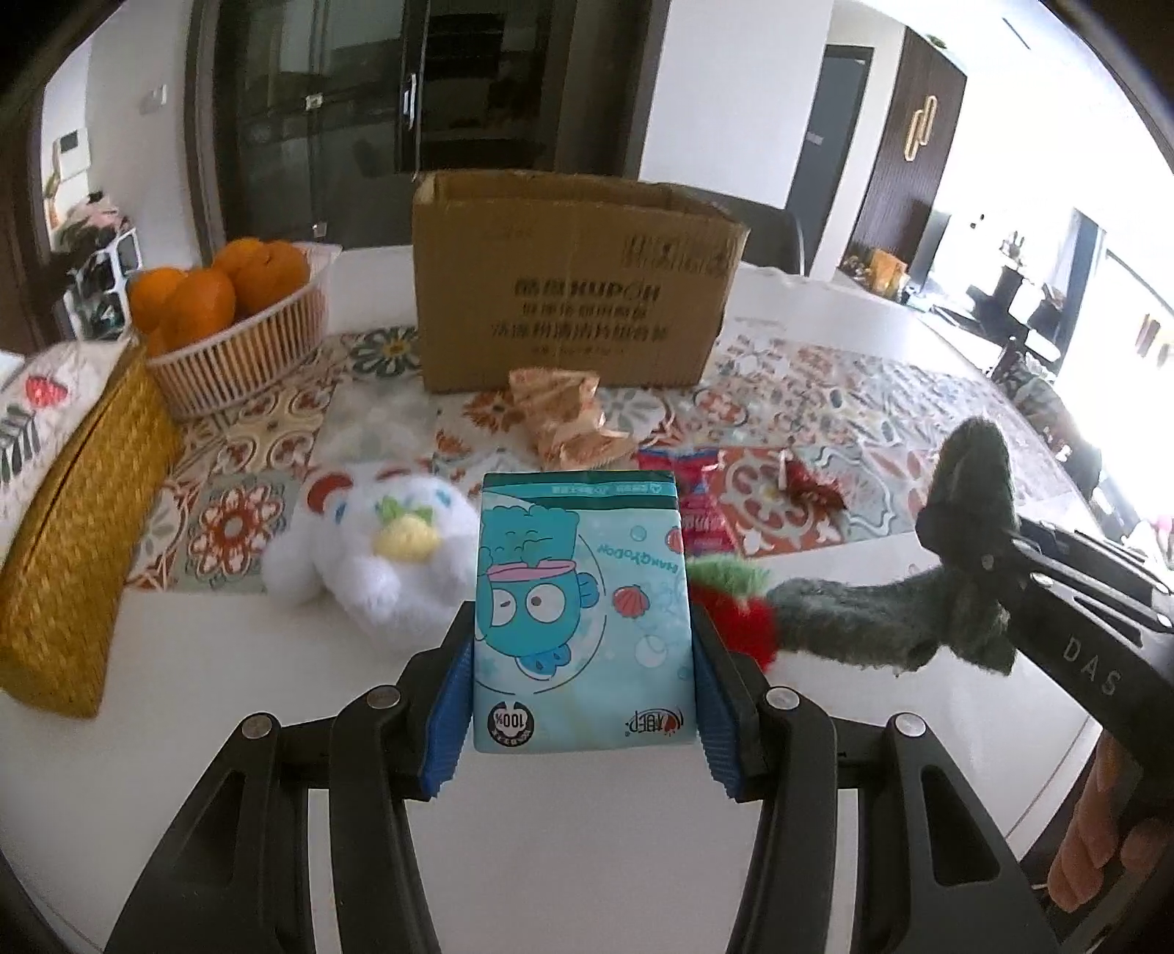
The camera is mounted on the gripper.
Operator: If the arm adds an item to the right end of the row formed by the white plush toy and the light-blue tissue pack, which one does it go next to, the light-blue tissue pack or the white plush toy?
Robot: The light-blue tissue pack.
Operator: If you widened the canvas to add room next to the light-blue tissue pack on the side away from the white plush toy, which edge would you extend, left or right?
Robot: Right.
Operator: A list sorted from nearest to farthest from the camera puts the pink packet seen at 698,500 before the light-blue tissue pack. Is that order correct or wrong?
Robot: Wrong.
